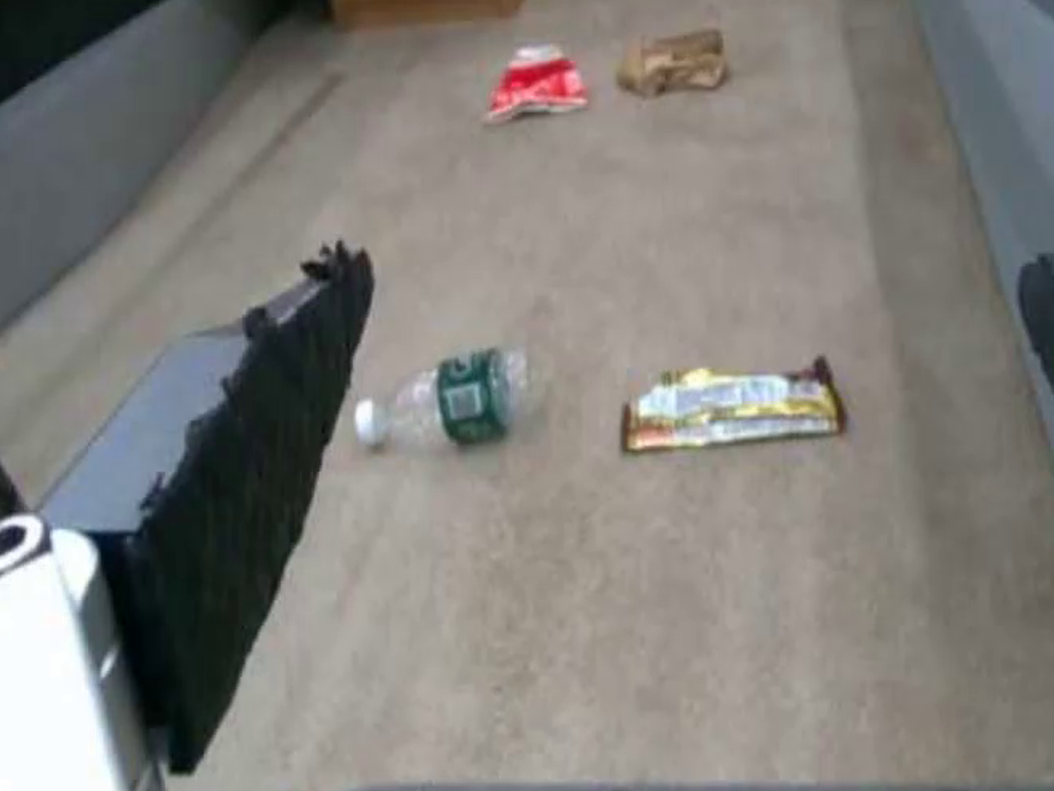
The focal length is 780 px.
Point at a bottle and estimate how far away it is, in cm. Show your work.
Pixel: (469, 401)
Edge pixels: (354, 425), (531, 385)
Size in pixels = √((531 − 354)² + (425 − 385)²) = 181 px
Real size ≈ 17.8 cm
Distance = focal length × real size / size in pixels = 780 × 17.8 / 181 = 76.7 cm
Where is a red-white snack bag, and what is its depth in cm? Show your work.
Pixel: (539, 81)
Edge pixels: (496, 87), (578, 74)
Size in pixels = √((578 − 496)² + (87 − 74)²) = 83 px
Real size ≈ 13.9 cm
Distance = focal length × real size / size in pixels = 780 × 13.9 / 83 = 130.6 cm
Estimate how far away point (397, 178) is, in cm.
119.3
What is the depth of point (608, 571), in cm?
65.0
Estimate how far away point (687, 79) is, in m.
1.288
